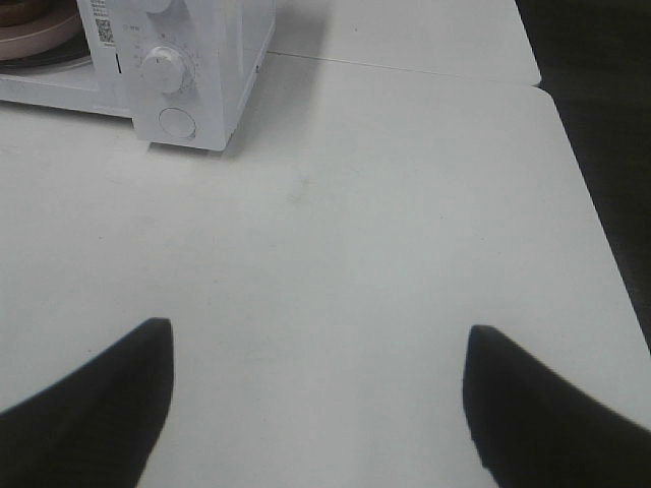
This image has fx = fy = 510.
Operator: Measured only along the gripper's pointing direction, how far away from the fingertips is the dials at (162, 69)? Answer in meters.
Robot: 0.368 meters
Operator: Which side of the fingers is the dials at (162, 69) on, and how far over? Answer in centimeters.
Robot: 13.5 centimeters to the left
